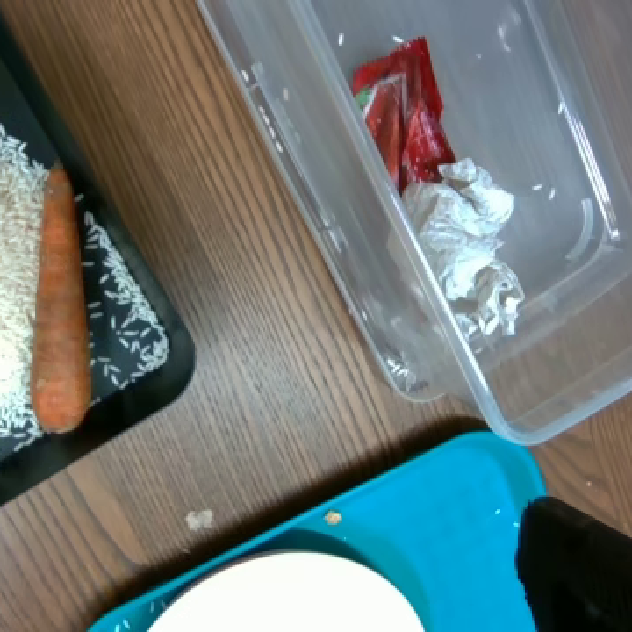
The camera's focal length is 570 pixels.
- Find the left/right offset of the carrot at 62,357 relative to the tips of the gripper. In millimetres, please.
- 87 millimetres to the left
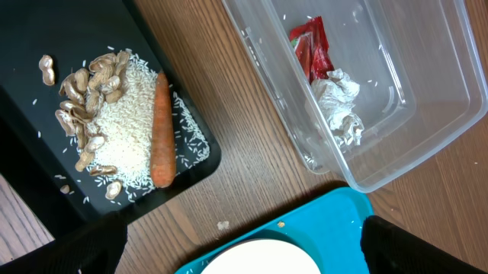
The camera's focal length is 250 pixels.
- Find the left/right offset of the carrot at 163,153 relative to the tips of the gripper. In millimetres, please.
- 88 millimetres to the left
